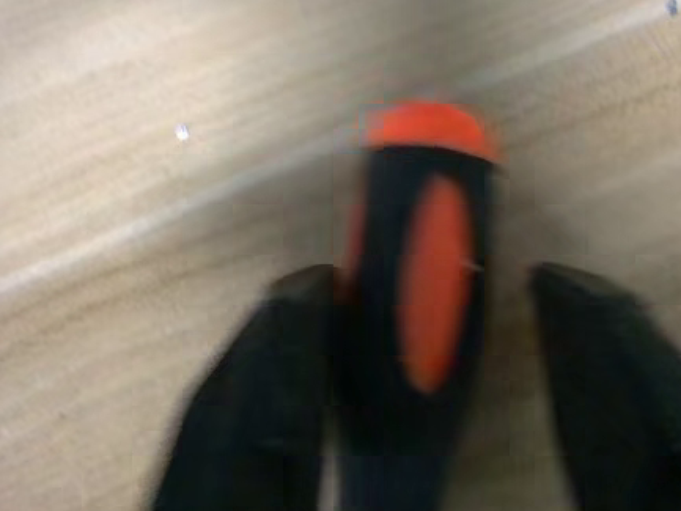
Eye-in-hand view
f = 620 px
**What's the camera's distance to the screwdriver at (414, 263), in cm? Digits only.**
9.8

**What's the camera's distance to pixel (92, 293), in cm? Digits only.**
12.8

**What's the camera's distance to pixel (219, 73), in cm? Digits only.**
13.3

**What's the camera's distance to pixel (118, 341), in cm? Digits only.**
12.6

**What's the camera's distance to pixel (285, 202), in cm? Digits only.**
12.6

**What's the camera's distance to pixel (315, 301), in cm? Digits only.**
9.5

